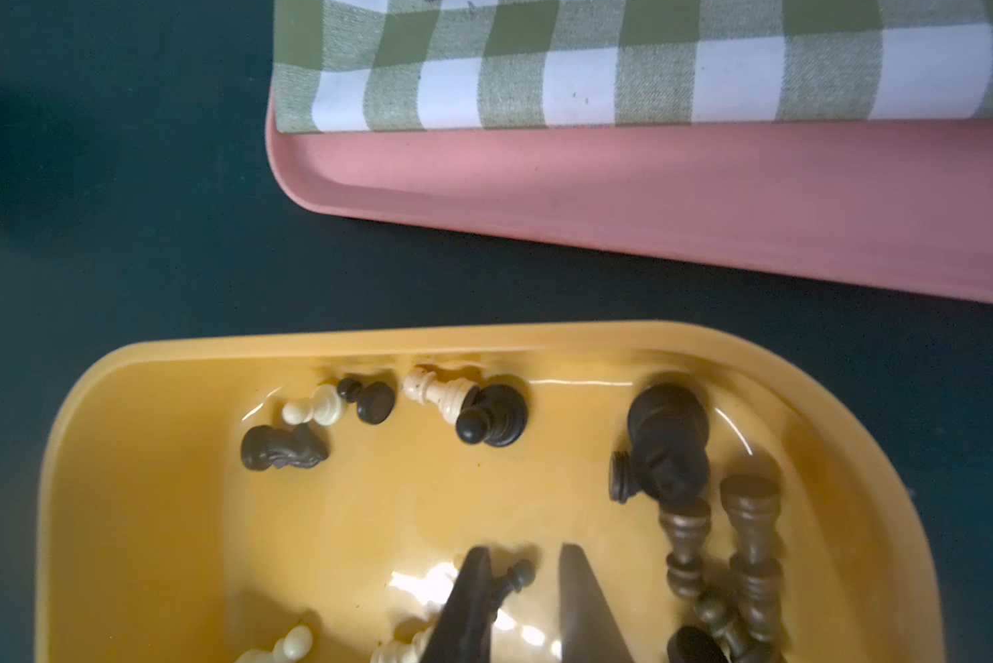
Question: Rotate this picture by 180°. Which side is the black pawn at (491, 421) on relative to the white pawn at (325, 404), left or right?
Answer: Left

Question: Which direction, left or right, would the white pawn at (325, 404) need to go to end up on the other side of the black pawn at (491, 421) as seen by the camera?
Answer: Right

